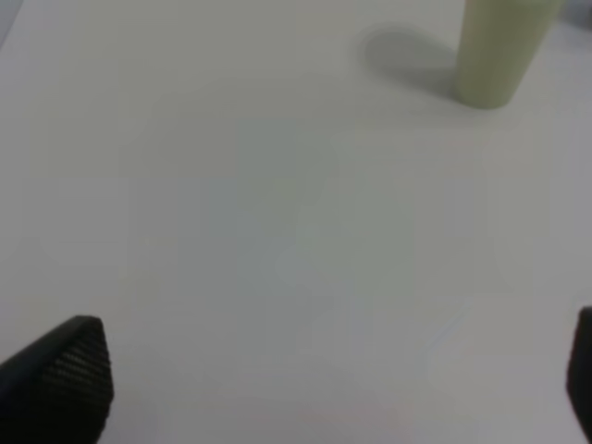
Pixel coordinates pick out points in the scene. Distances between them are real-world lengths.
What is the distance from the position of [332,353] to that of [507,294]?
116mm

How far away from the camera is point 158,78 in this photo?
1.522 feet

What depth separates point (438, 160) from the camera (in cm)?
41.1

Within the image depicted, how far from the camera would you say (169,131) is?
42.9 cm

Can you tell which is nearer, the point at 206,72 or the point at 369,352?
the point at 369,352

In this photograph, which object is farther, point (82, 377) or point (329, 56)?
point (329, 56)

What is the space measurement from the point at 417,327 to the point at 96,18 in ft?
1.302

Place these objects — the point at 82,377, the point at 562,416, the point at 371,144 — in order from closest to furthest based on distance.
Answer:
the point at 82,377, the point at 562,416, the point at 371,144

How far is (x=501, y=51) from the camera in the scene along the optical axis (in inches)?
14.95

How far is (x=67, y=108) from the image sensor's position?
44.4 cm

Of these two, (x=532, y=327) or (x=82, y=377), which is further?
(x=532, y=327)

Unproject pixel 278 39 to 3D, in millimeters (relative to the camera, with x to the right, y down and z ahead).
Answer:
(-20, -163, 493)

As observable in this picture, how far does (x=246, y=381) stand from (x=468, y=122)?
0.258 meters

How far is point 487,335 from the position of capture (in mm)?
331

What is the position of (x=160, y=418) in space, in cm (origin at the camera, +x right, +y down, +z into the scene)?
(-7.4, 10.2, 29.9)

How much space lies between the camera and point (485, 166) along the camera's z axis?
0.406 meters

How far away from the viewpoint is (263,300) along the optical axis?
34.4 centimetres

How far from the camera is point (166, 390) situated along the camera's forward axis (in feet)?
1.013

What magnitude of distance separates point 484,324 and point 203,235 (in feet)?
0.607

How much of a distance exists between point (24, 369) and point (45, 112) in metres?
0.392

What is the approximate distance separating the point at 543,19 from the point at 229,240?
24.4cm

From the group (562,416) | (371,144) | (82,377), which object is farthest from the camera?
(371,144)

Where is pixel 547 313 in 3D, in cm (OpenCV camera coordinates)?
(14.8, 5.3, 34.0)
